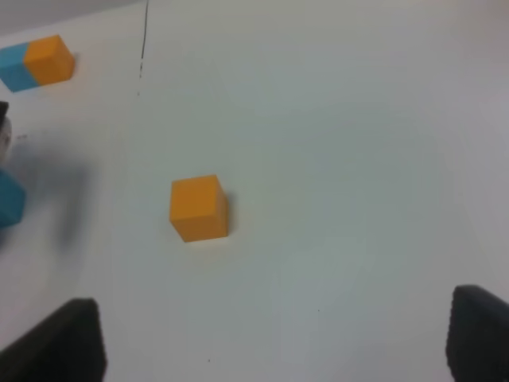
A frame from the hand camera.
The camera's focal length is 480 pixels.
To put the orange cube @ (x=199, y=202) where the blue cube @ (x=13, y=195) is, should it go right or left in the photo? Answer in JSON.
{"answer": "left"}

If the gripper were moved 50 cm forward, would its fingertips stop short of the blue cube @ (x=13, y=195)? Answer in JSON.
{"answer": false}

